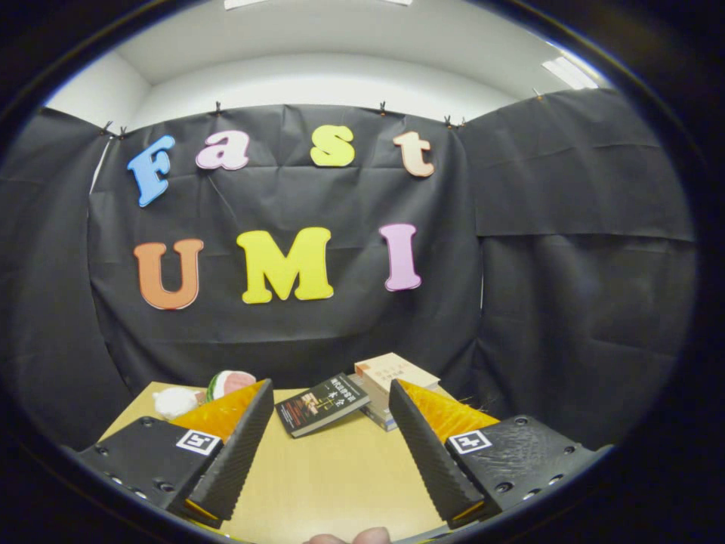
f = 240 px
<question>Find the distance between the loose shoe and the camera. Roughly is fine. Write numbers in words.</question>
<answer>no loose shoe in view</answer>
<question>depth from camera for the dark book
Roughly is fine. Write numbers in words.</question>
<answer>fifty-nine centimetres</answer>
<question>Camera distance of the surface at <481, 339>? Roughly is fine. Write numbers in words.</question>
<answer>one hundred seven centimetres</answer>
<question>If I'm looking through this camera, how far away is the surface at <451, 350>? Roughly is fine. Write numbers in words.</question>
<answer>one hundred seven centimetres</answer>
